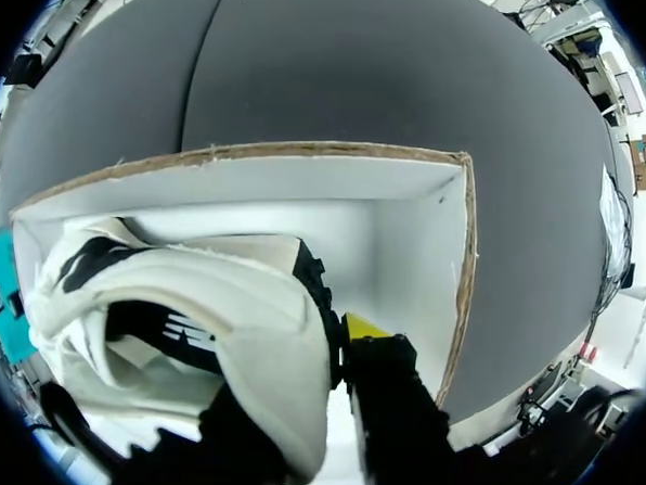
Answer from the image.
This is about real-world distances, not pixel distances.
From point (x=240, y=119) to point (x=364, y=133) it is 4 inches.
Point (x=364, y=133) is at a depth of 6 inches.
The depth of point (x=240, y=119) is 6 inches.
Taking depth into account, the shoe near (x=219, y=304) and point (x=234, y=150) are 2 inches apart.
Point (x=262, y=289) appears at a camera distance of 3 inches.
